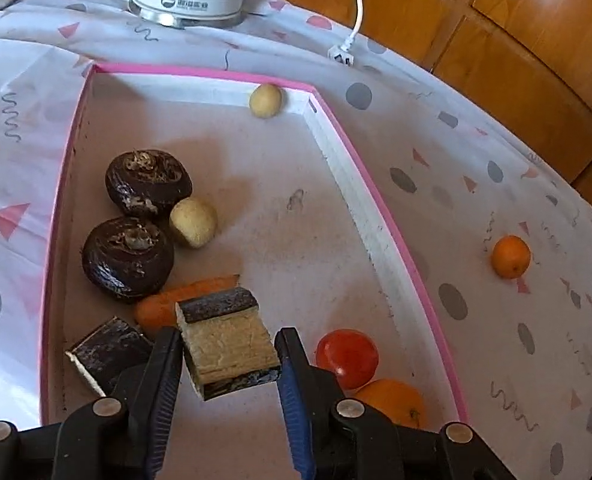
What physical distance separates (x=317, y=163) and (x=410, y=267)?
0.369 feet

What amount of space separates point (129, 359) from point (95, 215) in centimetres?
10.0

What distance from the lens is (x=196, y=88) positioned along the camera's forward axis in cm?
26.3

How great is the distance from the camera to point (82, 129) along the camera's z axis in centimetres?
19.8

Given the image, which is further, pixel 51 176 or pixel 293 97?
pixel 293 97

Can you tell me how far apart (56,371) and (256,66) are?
1.038 ft

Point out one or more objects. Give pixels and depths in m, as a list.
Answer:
- pink-rimmed tray (380, 209): 0.231 m
- sugarcane chunk (229, 351): 0.098 m

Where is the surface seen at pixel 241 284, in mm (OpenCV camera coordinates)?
(-28, 23, 188)

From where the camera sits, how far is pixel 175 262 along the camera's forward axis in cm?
18.0

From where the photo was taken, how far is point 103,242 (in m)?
0.145

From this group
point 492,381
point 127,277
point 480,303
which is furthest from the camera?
point 480,303

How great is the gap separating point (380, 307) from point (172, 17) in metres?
0.386

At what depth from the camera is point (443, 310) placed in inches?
9.52

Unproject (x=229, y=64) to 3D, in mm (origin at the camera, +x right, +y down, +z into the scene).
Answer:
(-58, -169, 321)

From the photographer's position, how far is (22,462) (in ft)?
0.163

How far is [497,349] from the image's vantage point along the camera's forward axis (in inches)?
9.64

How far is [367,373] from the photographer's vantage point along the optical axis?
164mm

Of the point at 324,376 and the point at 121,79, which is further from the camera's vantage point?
the point at 121,79
